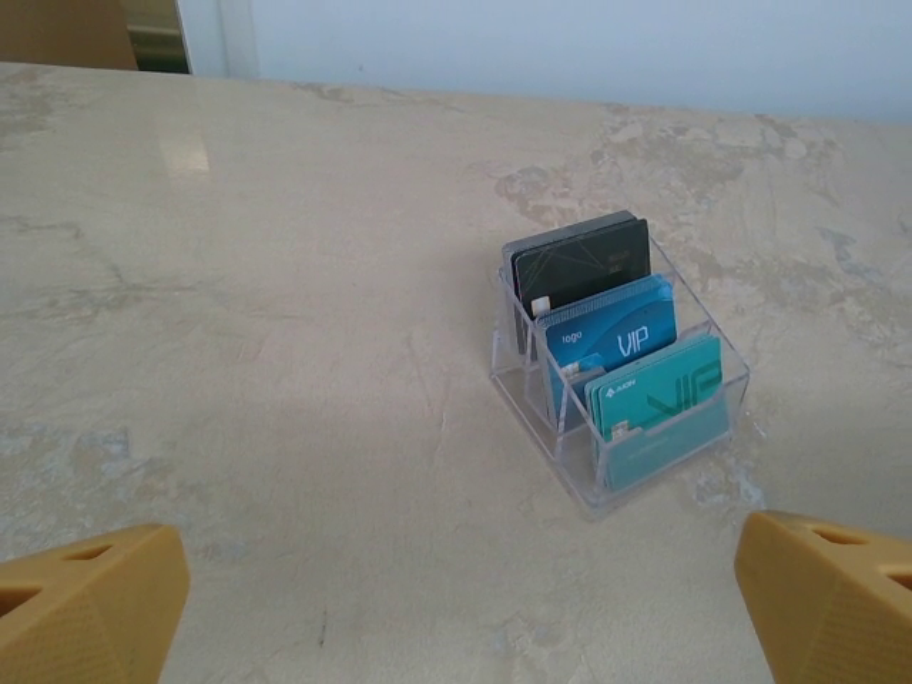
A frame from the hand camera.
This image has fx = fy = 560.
Seen from the wrist camera, if the blue card marked VIP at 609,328 were carried over to a box held by the gripper, which way would the blue card marked VIP move, left or right?
left
Which way, right or left, should you tell someone standing behind the camera and facing the same way to turn so the black VIP card at 603,255 is straight ahead?
right
Would taping a card over the left half of the image leave the black VIP card at 603,255 mostly uncovered?
yes
